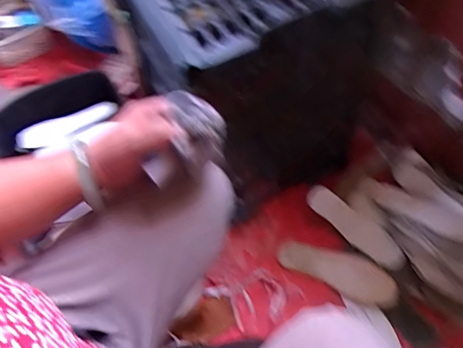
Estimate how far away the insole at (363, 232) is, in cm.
82.9
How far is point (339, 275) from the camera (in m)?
0.811
